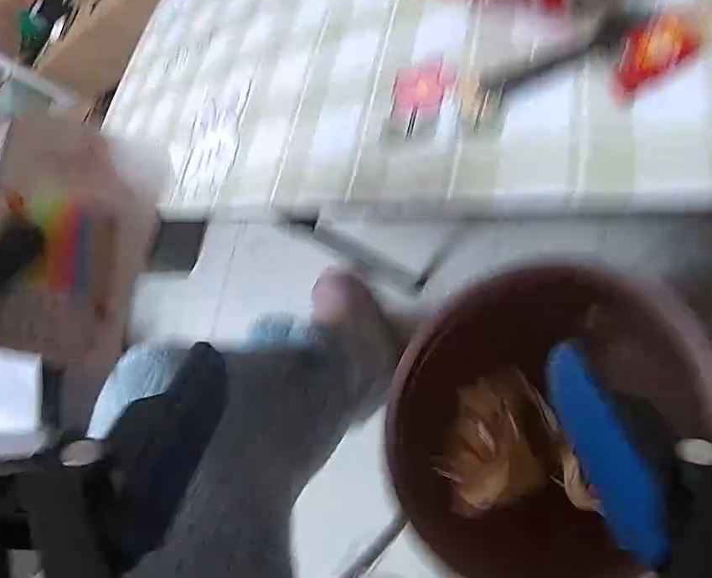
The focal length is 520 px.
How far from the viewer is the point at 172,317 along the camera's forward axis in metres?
1.258

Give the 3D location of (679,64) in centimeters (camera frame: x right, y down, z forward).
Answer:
(15.1, -10.1, 19.0)

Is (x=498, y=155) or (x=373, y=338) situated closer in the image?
(x=498, y=155)

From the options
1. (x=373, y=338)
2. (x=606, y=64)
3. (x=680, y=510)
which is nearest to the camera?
(x=680, y=510)

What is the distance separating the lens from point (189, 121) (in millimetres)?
448

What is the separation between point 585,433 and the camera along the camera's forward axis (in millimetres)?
99

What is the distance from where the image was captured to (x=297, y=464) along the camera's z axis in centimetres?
44.4

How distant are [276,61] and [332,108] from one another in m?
0.100

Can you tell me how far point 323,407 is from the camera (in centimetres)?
54.1

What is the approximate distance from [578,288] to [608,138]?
21.3 centimetres

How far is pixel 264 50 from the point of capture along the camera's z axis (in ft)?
1.323

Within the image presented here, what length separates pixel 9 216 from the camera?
0.528 feet

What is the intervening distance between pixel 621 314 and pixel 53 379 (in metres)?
1.762

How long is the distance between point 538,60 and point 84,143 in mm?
219

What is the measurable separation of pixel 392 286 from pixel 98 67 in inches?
46.90

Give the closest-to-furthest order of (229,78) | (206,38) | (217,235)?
(229,78), (206,38), (217,235)

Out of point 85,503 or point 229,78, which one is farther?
point 229,78

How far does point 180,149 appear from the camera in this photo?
1.449 ft

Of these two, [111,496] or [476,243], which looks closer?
[111,496]

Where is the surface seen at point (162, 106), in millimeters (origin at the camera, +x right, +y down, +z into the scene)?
(-211, -188, 501)

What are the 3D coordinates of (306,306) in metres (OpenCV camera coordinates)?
(-0.095, 0.033, 0.981)

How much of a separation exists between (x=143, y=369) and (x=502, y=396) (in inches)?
13.12

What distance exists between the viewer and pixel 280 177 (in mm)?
339
